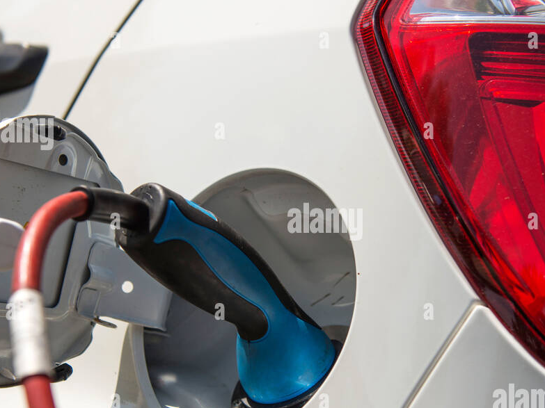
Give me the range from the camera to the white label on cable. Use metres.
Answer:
0.497 m
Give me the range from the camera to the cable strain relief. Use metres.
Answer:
0.576 m
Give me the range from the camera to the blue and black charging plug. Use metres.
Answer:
0.621 m
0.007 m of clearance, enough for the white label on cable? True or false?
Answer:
false
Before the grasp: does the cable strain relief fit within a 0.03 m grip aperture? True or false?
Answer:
true
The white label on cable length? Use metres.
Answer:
0.044 m
